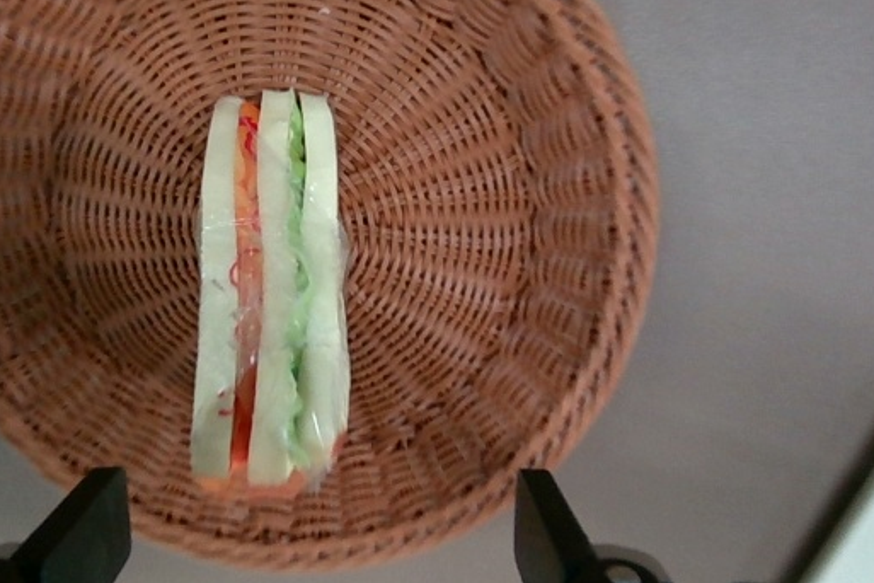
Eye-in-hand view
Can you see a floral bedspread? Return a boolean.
false
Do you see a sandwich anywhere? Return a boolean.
true
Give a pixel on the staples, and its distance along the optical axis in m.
The camera can't see the staples from here.
